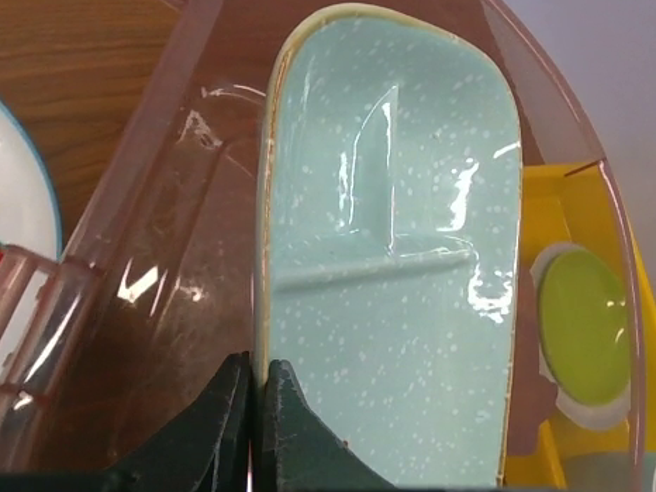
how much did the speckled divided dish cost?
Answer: i can't tell what it cost from the photo.
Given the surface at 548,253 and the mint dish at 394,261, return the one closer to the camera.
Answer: the mint dish at 394,261
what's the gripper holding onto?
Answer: the edge of the speckled divided dish
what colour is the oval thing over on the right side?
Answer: it's a lime or olive green.
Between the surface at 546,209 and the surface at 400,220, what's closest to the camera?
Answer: the surface at 400,220
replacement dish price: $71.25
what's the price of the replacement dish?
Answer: $71.25
